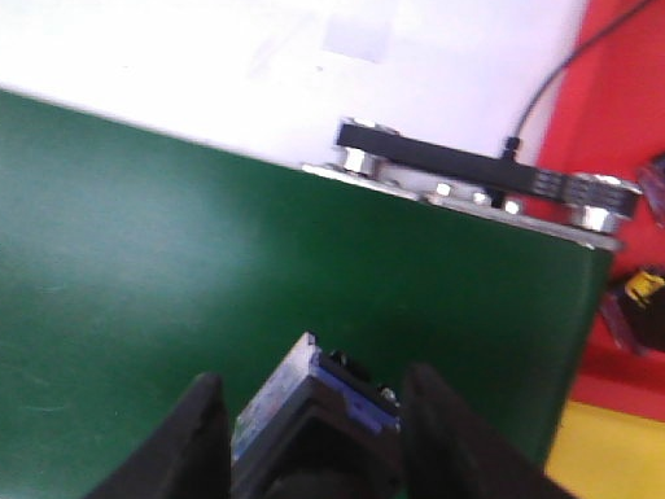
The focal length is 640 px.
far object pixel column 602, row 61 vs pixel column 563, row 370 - pixel column 602, row 61
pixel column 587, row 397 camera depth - 0.29 m
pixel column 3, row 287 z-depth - 0.23 m
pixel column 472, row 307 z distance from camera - 0.25 m
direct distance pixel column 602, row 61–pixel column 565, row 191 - 0.10 m
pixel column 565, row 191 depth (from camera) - 0.25 m
